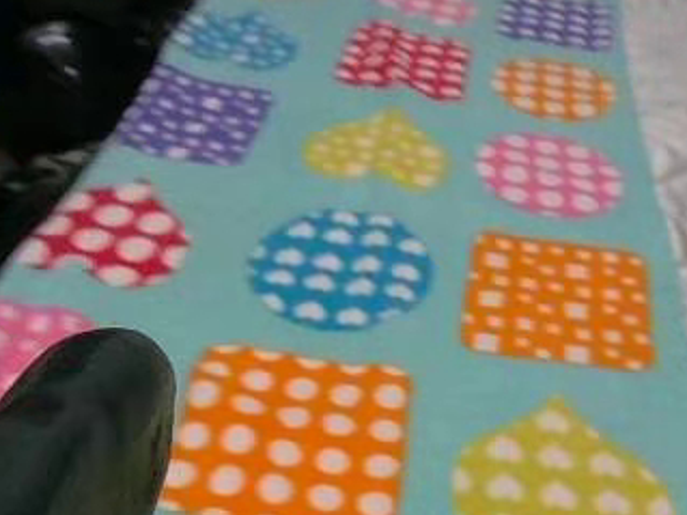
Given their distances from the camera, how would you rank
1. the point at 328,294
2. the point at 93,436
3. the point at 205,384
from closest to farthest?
the point at 93,436, the point at 205,384, the point at 328,294

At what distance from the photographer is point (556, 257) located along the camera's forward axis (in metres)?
0.664

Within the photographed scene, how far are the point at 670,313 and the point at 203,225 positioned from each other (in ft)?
1.149

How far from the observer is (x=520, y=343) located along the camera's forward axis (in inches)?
23.03

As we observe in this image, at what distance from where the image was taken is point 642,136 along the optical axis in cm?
82.4

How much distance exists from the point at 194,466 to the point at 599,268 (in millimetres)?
343

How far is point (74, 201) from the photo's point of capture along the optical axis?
68.0 centimetres

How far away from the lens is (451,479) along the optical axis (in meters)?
0.488

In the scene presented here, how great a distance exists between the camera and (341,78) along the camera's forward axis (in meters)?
0.864

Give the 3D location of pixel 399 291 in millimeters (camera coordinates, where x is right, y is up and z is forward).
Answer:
(40, -25, 620)

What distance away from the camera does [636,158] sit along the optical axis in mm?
790

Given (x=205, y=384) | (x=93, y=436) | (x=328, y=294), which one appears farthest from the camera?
(x=328, y=294)

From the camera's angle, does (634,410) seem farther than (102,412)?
Yes

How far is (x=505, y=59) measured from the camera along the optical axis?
0.924 m

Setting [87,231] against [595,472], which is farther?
[87,231]

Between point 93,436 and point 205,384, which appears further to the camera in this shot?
point 205,384

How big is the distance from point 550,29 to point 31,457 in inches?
39.14

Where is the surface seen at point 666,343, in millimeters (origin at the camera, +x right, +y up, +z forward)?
(225, -60, 593)

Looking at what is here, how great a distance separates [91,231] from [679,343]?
427mm

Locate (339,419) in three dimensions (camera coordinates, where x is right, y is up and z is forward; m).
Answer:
(-0.002, -0.097, 0.522)

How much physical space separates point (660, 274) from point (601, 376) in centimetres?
13.2

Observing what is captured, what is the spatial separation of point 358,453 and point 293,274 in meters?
0.169

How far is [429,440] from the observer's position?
0.511 m
